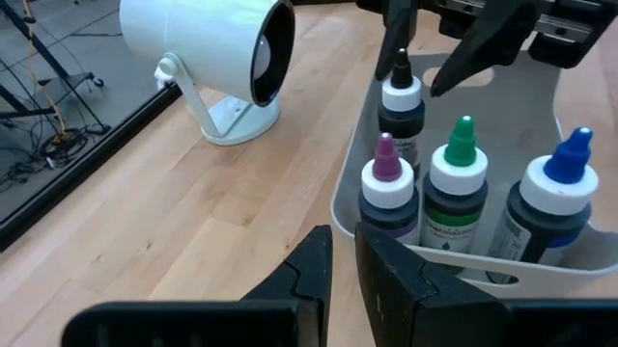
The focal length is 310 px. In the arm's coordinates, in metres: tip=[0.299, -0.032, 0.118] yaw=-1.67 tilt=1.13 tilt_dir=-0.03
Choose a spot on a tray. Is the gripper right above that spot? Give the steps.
Tray: at (349, 201)
Going straight down, the gripper lands at: (356, 346)
Error right in the picture ≈ 0.004 m
Error up in the picture ≈ 0.067 m
Picture right, in the arm's axes = (cos(yaw), sin(yaw)) = (cos(-1.67), sin(-1.67)) = (-0.099, -0.995)
Picture up, in the arm's axes = (-sin(yaw), cos(yaw)) = (0.995, -0.099)
Move = error right × picture right + error up × picture up = 0.004 × (-0.099, -0.995) + 0.067 × (0.995, -0.099) = (0.066, -0.011) m
Target = tip + move = (0.299, -0.032) + (0.066, -0.011) = (0.365, -0.043) m
Length of the move = √(0.066² + (-0.011)²) = 0.067 m
Lined up (within 0.02 m)? 0.067 ≥ 0.02, so no
